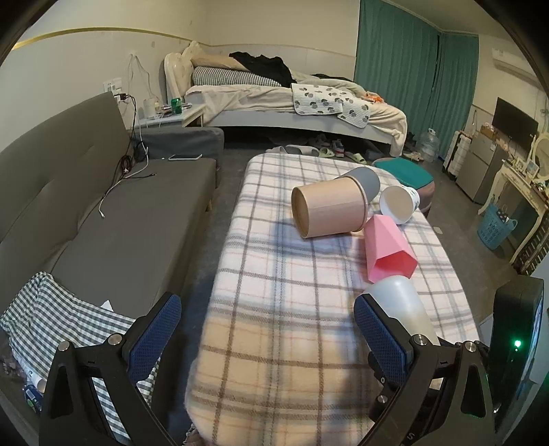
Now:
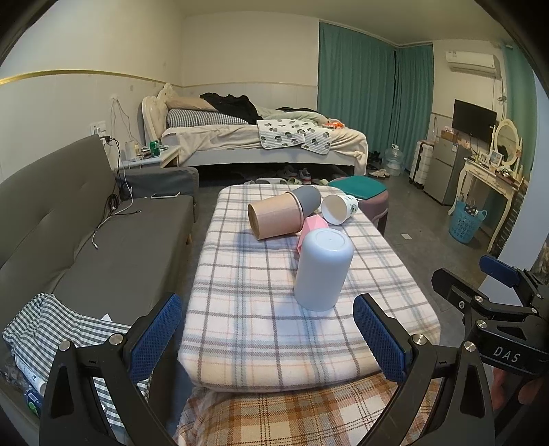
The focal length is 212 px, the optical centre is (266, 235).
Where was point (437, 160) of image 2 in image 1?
[474, 155]
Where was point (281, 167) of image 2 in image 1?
[313, 135]
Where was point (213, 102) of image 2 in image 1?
[243, 62]
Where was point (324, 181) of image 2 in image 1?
[358, 156]
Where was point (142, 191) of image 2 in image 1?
[159, 152]
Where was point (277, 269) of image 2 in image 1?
[328, 287]
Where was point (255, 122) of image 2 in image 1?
[289, 86]
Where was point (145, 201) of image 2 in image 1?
[162, 163]
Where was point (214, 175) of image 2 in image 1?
[241, 137]
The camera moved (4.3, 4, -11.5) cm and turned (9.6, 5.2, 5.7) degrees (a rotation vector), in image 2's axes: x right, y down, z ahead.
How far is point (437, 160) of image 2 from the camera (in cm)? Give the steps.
Match in image 1: (474, 155)
Lens distortion: too large to triangulate
Depth by eye ≈ 186.8 cm
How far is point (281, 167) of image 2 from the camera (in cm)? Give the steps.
Match in image 1: (313, 135)
Lens distortion: too large to triangulate
Depth by eye ≈ 214.2 cm
